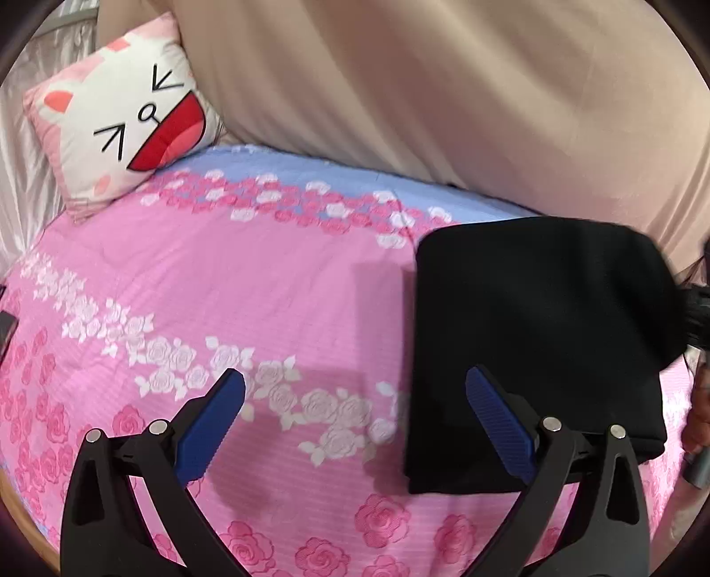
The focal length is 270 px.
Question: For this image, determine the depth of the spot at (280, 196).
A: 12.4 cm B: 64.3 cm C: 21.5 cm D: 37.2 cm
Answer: D

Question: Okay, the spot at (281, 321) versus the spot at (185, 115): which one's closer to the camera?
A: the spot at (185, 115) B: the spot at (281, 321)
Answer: B

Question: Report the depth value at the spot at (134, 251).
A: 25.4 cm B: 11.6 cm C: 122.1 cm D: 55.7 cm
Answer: A

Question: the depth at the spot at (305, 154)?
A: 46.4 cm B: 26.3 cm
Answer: A

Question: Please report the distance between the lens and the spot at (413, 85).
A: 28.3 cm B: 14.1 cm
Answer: A

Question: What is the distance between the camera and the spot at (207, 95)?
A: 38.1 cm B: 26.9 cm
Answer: A

